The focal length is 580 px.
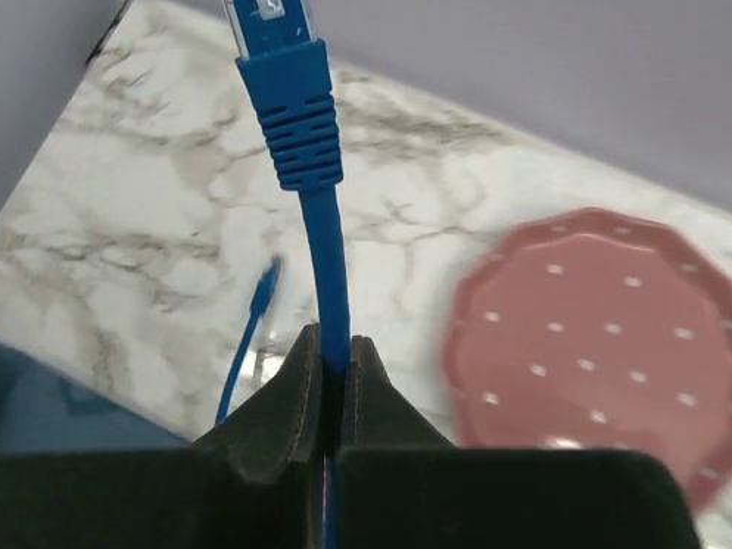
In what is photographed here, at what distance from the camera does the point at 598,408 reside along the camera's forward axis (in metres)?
0.35

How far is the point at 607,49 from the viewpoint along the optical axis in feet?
0.97

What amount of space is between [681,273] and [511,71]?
6.56 inches

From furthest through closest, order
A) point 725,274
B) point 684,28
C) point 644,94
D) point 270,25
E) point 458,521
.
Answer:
1. point 725,274
2. point 644,94
3. point 684,28
4. point 270,25
5. point 458,521

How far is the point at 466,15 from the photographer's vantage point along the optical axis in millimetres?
321

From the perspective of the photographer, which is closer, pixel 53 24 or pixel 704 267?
pixel 704 267

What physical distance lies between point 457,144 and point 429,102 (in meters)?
0.04

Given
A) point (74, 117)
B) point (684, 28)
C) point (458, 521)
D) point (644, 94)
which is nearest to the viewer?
point (458, 521)

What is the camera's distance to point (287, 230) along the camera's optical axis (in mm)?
402

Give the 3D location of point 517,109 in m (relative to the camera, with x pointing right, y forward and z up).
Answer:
(0.103, 0.391, 0.112)

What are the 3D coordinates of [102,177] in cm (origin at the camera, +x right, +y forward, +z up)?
(-19.3, 42.2, 7.1)

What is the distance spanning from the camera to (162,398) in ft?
1.25

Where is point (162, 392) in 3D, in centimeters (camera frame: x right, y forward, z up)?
(-13.5, 38.2, -7.8)

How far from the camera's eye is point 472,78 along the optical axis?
38.0 cm

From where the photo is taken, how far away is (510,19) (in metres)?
0.31

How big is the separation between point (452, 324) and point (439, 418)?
27.3 cm

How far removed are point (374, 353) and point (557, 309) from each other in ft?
0.88

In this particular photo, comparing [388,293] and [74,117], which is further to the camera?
[74,117]

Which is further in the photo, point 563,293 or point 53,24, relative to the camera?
point 53,24

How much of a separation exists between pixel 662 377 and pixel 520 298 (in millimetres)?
98

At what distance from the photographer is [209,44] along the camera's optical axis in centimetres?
44.2

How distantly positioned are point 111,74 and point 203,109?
0.271ft

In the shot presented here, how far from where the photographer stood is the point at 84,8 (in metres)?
0.46
